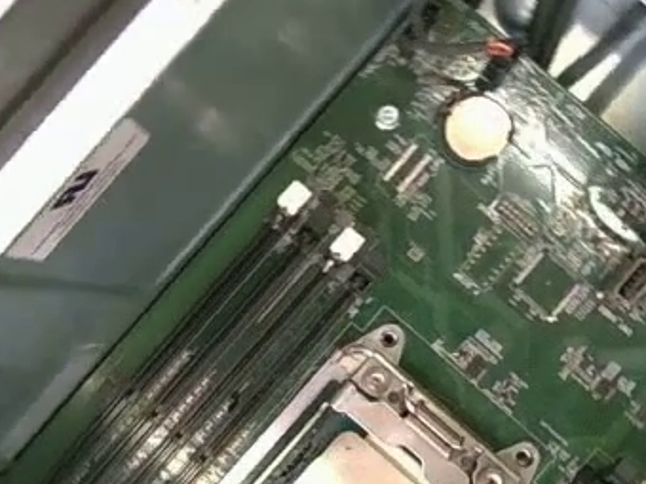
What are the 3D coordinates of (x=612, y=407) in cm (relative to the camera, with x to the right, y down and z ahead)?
(9.0, 5.2, 23.4)

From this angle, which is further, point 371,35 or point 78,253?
point 371,35

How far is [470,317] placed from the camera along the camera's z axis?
0.774 ft

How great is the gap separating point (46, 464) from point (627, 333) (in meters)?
0.187

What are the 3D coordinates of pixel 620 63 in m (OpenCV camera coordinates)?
(0.100, -0.060, 0.259)

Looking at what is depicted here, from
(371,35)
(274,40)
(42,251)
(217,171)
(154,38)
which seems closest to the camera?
(154,38)

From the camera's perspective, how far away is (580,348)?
0.235m

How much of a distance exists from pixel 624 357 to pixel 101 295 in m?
0.159

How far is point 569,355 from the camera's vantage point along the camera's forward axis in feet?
0.771

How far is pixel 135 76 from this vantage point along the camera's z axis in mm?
90

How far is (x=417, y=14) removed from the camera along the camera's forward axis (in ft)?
0.790

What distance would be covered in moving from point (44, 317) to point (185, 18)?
9.3cm

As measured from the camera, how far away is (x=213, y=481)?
9.04 inches

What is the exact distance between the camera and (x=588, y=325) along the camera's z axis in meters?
0.236

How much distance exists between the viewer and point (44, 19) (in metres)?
0.089

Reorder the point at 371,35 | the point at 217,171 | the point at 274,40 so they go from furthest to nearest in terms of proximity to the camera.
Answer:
the point at 371,35
the point at 217,171
the point at 274,40

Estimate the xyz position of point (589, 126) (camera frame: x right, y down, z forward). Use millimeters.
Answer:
(84, -36, 242)

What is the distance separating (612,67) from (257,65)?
0.150 m

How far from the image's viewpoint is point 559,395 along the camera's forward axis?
0.234 m

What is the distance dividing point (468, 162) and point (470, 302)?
0.143 feet

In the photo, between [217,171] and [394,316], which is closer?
[217,171]

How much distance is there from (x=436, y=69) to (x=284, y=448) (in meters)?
0.128

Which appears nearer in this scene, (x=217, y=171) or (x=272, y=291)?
(x=217, y=171)
